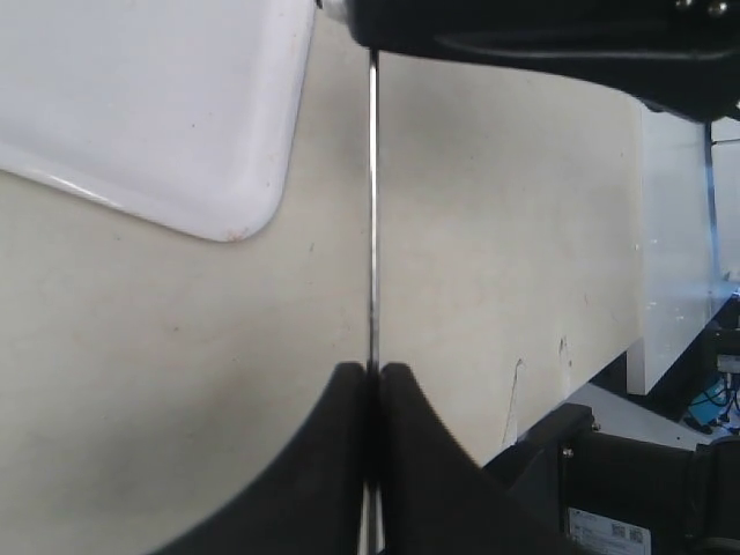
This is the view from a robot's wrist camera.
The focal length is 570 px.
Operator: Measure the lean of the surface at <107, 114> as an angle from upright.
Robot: About 89 degrees
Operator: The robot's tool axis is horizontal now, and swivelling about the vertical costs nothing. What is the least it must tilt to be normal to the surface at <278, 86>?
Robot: About 69 degrees
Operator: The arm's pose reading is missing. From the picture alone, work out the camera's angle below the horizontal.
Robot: About 37 degrees
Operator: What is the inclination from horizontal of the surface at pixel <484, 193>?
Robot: About 0 degrees
